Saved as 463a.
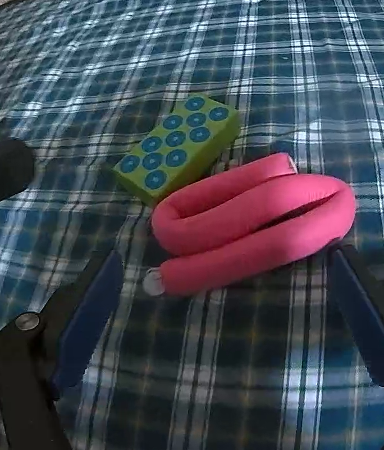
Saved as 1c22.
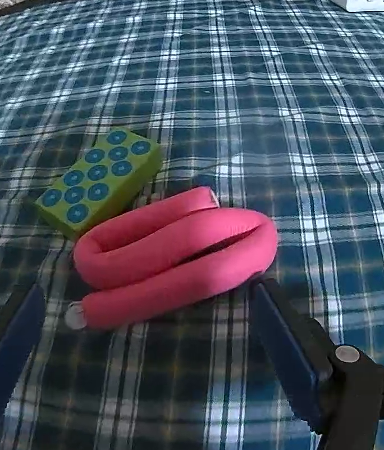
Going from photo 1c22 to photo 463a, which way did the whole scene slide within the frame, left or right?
Right

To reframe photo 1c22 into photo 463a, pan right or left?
Left

